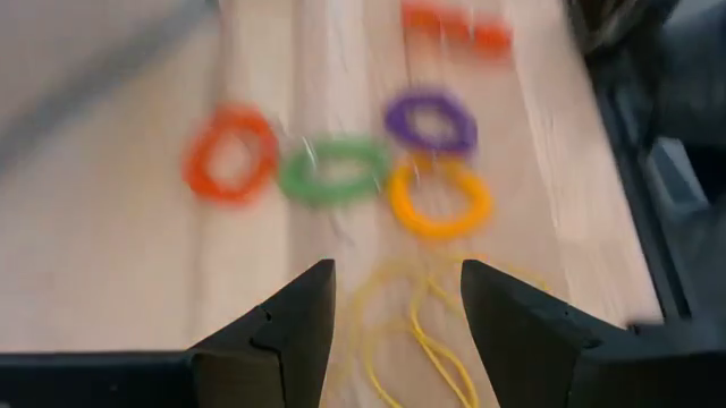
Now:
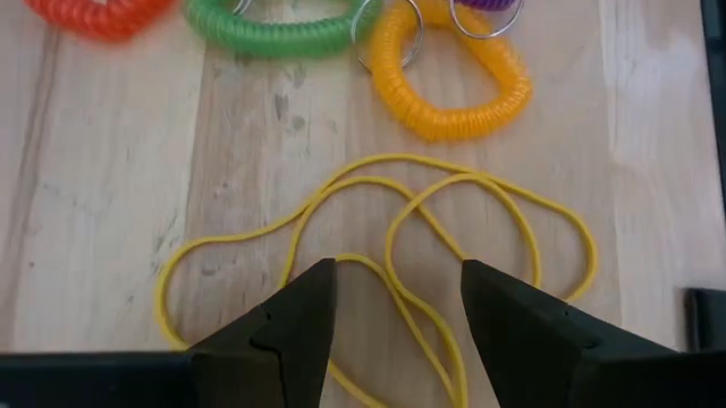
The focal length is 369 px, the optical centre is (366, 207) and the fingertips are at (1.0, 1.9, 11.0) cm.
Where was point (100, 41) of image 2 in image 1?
[228, 205]
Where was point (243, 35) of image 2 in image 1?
[312, 194]
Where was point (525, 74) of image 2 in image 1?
[489, 192]
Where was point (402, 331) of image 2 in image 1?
[430, 368]
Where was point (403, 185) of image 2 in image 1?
[420, 273]
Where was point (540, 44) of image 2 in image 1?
[498, 169]
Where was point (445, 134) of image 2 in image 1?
[442, 235]
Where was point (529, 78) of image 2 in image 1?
[492, 194]
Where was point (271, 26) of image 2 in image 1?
[328, 186]
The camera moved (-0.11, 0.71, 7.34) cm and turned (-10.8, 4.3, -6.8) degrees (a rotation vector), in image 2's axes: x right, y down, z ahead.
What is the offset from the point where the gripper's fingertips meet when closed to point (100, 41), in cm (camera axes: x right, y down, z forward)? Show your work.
In image 1: (228, 205)
Lens distortion: small
With the camera's turn undone = (228, 205) rotated by (10.8, -4.3, 6.8) degrees = (197, 114)
Parallax in x = 197 - 100 = 97 px
Pixels from centre = 197 - 366 = -169 px
Depth = (focal length * move right - pixels from centre * move ahead) / parallax = (369 * (-0.11) - (-169) * 7.34) / 97 = (-40.59 - (-1240.46)) / 97 = 1199.87 / 97 = 12.4 cm
Right of the camera ~ -9.1 cm
Down from the camera ~ -5.7 cm
From the fingertips = (right, down, depth) - fingertips = (-9.1, -5.7, 12.4) - (1.0, 1.9, 11.0) = (-10.1, -7.6, 1.4) cm
Between the fingers? no
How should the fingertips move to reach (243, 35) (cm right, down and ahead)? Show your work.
In image 1: (312, 194)
Lens distortion: small
With the camera's turn undone = (312, 194) rotated by (10.8, -4.3, 6.8) degrees = (288, 114)
Parallax in y = 114 - 35 = 79 px
Pixels from centre = 114 - 207 = -93 px
Depth = (focal length * move down - pixels from centre * move ahead) / parallax = (369 * 0.71 - (-93) * 7.34) / 79 = (261.99 - (-682.62)) / 79 = 944.61 / 79 = 12.0 cm
Right of the camera = (x - centre x) * depth / focal length = (243 - 366) * 12.0 / 369 = -4.0 cm
Down from the camera = (y - centre y) * depth / focal length = (35 - 207) * 12.0 / 369 = -5.6 cm
From the fingertips = (right, down, depth) - fingertips = (-4.0, -5.6, 12.0) - (1.0, 1.9, 11.0) = (-5.0, -7.5, 1.0) cm
Between the fingers? no
